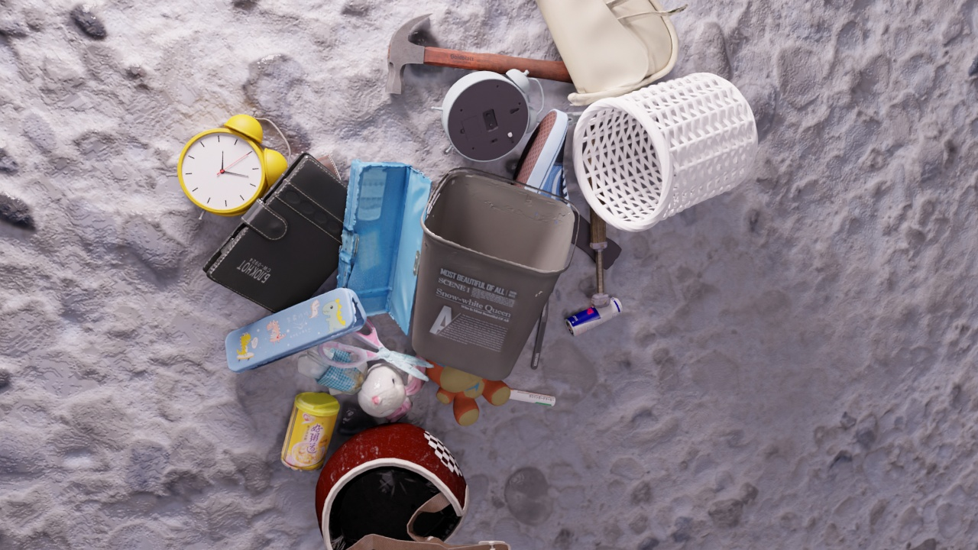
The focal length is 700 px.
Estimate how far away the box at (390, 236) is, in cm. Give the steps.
Endpoints: (392, 163), (369, 316)
True size ≈ 21.5 cm
Size in the image = sqrt((392 - 369)^2 + (316 - 163)^2) = 155 px
Depth = focal length * true size / size in the image = 700 * 21.5 / 155 = 97.1 cm
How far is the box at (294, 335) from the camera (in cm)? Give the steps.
Endpoints: (226, 355), (362, 305)
True size ≈ 20.2 cm
Size in the image = sqrt((362 - 226)^2 + (355 - 305)^2) = 145 px
Depth = focal length * true size / size in the image = 700 * 20.2 / 145 = 97.5 cm
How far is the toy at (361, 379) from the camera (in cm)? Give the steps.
Endpoints: (306, 351), (410, 409)
True size ≈ 17.6 cm
Size in the image = sqrt((410 - 306)^2 + (409 - 351)^2) = 119 px
Depth = focal length * true size / size in the image = 700 * 17.6 / 119 = 103.5 cm
